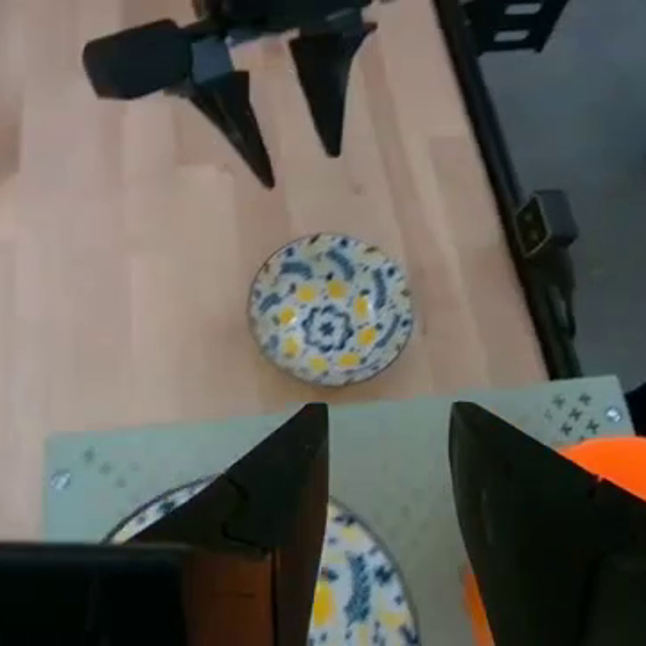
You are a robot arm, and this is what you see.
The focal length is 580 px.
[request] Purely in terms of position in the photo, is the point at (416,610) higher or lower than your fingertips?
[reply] lower
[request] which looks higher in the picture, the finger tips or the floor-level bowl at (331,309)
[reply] the floor-level bowl at (331,309)
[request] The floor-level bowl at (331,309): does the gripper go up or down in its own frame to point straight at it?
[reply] down
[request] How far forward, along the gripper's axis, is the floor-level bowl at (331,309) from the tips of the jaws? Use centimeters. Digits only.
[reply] 36.0
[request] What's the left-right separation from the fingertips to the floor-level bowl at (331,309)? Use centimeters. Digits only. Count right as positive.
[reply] -0.2
